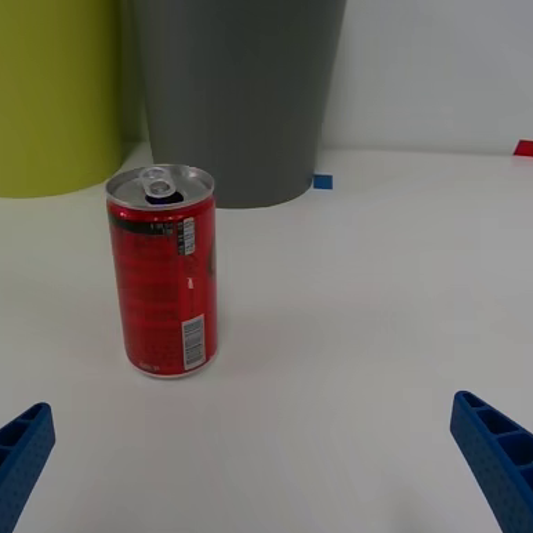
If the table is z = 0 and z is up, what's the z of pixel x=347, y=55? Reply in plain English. It's 10.4 cm up.
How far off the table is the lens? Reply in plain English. It's 20.2 cm up.
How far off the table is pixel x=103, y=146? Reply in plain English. It's 3.4 cm up.
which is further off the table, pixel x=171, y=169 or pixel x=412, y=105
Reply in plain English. Pixel x=171, y=169 is higher.
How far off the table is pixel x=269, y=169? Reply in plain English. Its height is 3.5 cm.
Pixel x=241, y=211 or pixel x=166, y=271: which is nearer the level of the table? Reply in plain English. It's pixel x=241, y=211.
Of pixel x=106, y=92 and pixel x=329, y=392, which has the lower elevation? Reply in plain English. It's pixel x=329, y=392.
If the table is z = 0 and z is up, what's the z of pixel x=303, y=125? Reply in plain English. It's 7.0 cm up.
